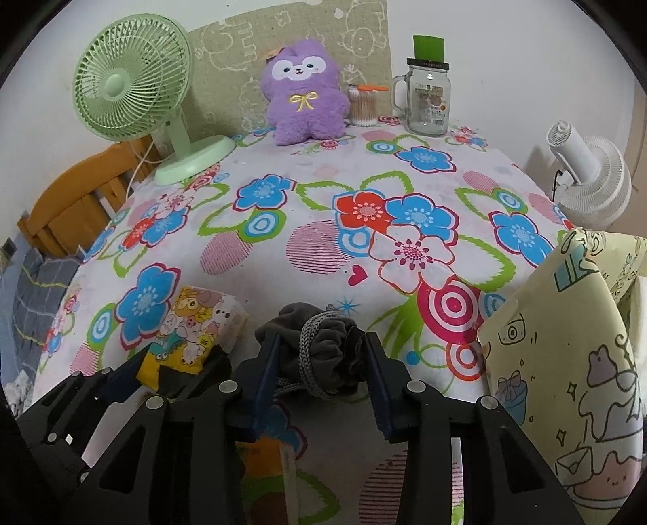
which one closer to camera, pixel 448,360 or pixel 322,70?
pixel 448,360

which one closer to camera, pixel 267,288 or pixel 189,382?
pixel 189,382

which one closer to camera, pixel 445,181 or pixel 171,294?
pixel 171,294

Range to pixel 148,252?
about 0.240 m

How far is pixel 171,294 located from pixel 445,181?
about 0.315 m

